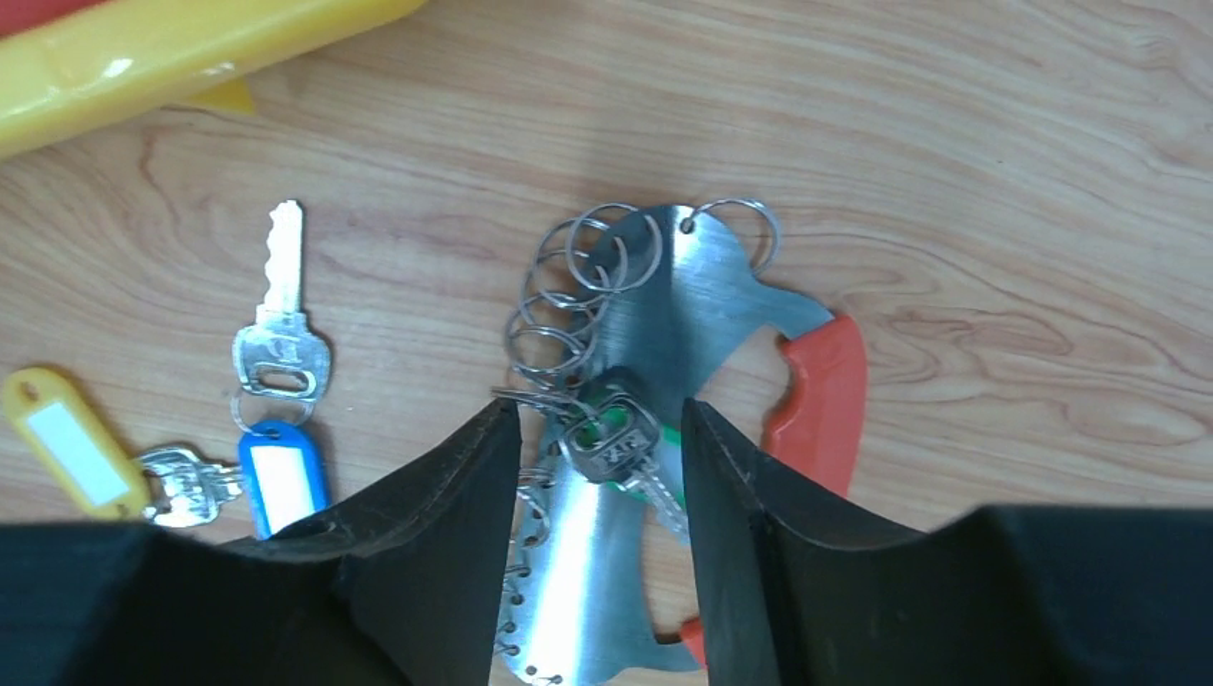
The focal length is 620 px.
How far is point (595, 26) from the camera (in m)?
0.14
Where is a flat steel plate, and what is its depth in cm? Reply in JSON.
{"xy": [673, 300], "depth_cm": 15.9}
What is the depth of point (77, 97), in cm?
8.8
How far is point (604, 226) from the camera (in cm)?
15.5
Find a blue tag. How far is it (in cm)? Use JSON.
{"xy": [286, 486], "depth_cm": 16.7}
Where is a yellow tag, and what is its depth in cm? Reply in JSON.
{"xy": [57, 452], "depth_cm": 16.4}
